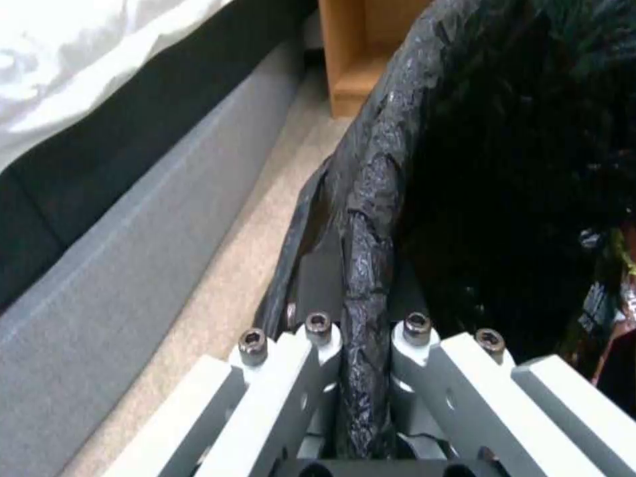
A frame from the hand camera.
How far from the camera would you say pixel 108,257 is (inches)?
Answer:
18.6 in.
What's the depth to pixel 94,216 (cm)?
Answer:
47.0 cm.
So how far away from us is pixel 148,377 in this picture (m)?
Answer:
0.530 m.
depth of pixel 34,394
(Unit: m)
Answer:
0.410 m.
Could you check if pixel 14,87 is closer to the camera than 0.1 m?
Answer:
No.
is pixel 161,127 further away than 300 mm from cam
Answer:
Yes.
